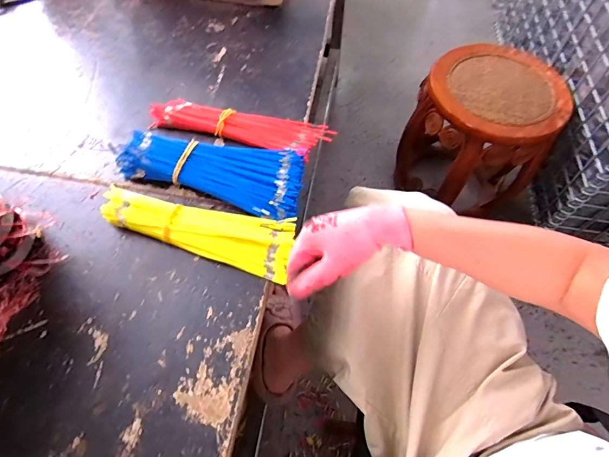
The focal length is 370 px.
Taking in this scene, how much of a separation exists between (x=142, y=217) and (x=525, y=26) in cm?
128.2

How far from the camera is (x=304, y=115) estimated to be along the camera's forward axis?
57.0 cm

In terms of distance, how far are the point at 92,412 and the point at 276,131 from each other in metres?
0.400

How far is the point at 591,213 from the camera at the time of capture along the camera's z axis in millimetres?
845

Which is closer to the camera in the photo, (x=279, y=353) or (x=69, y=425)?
(x=69, y=425)

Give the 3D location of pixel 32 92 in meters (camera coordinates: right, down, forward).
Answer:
(-0.427, -0.214, 0.587)

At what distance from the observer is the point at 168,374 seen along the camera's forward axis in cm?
38.7

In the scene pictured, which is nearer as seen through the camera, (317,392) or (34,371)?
(34,371)

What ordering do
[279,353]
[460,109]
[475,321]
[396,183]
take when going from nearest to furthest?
[475,321]
[279,353]
[460,109]
[396,183]

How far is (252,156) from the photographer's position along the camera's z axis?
0.494m

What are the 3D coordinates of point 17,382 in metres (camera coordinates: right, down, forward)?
(-0.295, 0.158, 0.384)

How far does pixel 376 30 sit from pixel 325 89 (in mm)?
566

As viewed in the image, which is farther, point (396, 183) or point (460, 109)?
point (396, 183)

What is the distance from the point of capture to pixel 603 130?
77.7 cm

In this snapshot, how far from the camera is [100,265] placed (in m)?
0.448

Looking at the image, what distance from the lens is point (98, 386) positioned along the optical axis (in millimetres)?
384

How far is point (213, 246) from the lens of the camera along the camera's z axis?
444 millimetres

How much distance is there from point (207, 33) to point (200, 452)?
63.9 centimetres

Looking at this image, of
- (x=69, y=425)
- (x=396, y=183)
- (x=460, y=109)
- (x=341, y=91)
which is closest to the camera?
(x=69, y=425)

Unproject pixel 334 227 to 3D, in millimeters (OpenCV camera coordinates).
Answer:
(30, -1, 384)

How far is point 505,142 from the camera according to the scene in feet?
2.651

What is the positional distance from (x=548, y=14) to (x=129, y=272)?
1215 millimetres

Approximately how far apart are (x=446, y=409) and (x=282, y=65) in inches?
21.92
